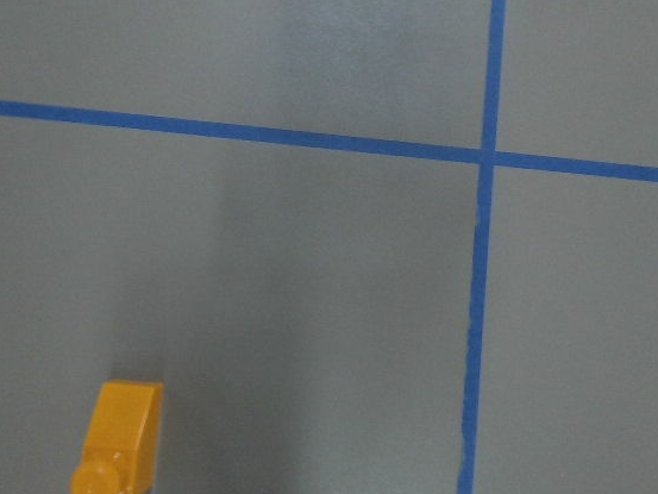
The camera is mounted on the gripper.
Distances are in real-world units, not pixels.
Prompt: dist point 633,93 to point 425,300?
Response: 20.4 cm

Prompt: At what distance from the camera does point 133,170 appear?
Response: 36.5 cm

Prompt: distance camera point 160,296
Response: 35.6 cm

